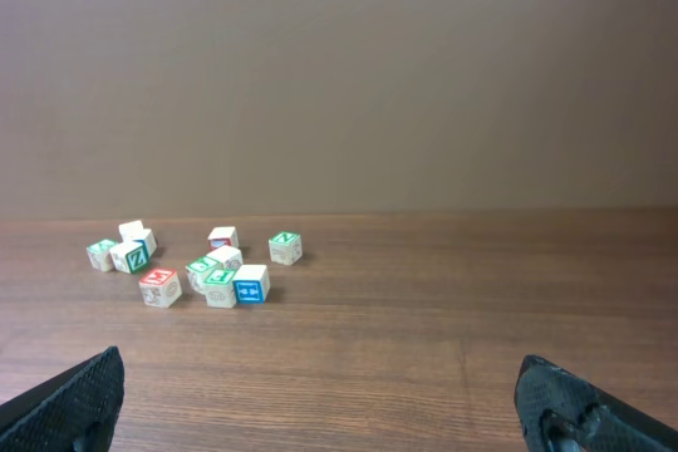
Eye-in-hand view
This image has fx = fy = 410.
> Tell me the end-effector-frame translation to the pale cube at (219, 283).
10.8 centimetres left, 16.1 centimetres down and 29.1 centimetres forward
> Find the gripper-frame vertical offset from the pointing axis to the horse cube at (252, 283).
16.2 centimetres down
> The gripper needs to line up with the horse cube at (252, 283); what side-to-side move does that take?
7.2 centimetres left
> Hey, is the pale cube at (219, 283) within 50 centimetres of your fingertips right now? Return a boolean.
True
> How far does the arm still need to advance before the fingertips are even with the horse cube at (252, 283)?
29.3 centimetres
